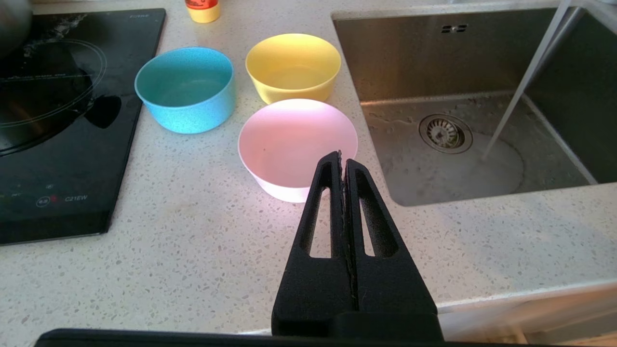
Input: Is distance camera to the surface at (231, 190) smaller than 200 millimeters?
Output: no
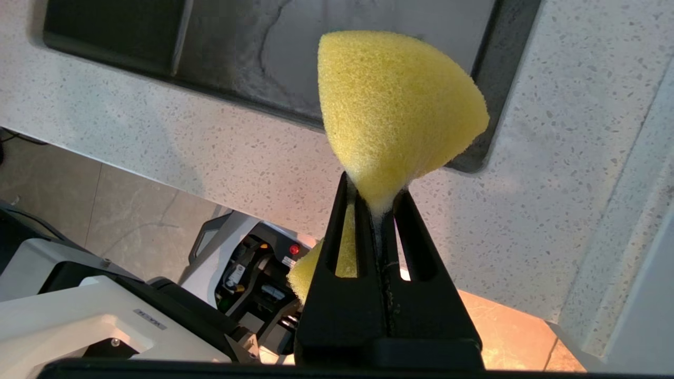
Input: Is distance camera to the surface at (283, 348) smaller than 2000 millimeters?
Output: yes
